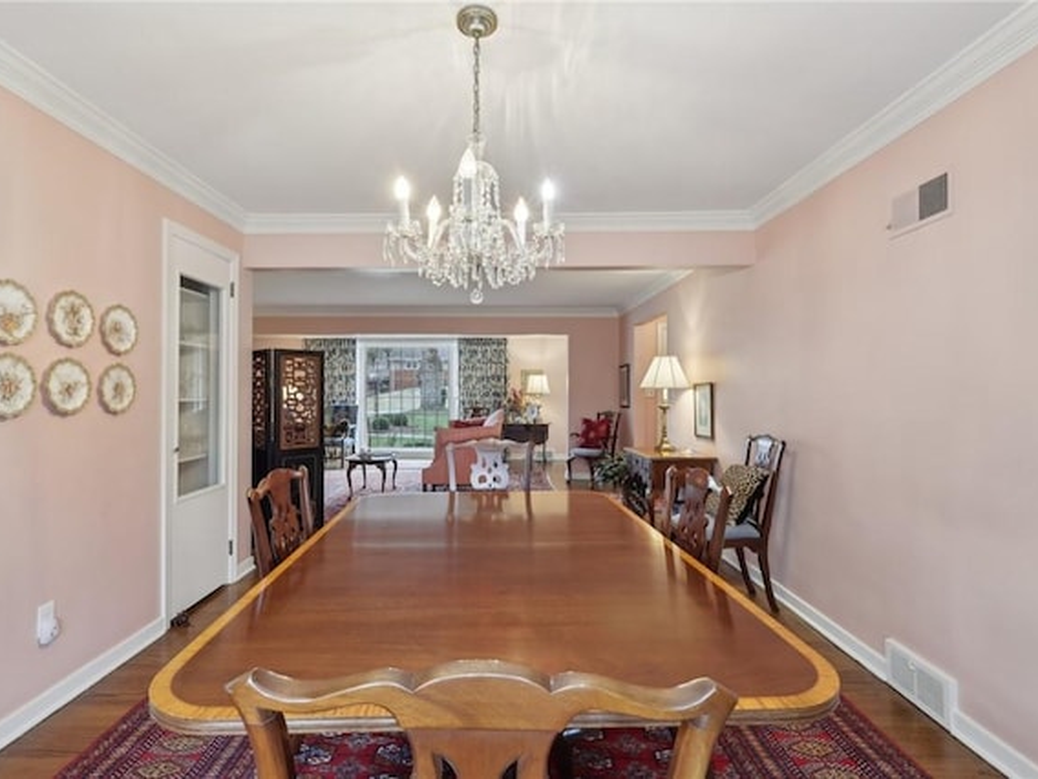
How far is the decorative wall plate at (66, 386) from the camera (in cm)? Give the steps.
Edges: (66, 358), (66, 415)
Real size ≈ 23.7 cm
Size in the image = 415 - 358 = 57 px
Focal length ≈ 590 px
Depth = focal length * real size / size in the image = 590 * 23.7 / 57 = 245.3 cm
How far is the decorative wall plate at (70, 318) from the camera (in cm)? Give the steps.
Edges: (70, 290), (70, 347)
Real size ≈ 24.0 cm
Size in the image = 347 - 290 = 57 px
Depth = focal length * real size / size in the image = 590 * 24.0 / 57 = 248.4 cm
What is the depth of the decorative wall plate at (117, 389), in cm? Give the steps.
Edges: (117, 363), (117, 414)
Real size ≈ 24.1 cm
Size in the image = 414 - 363 = 51 px
Depth = focal length * real size / size in the image = 590 * 24.1 / 51 = 278.8 cm
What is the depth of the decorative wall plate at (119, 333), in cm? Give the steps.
Edges: (119, 304), (119, 356)
Real size ≈ 24.4 cm
Size in the image = 356 - 304 = 52 px
Depth = focal length * real size / size in the image = 590 * 24.4 / 52 = 276.8 cm
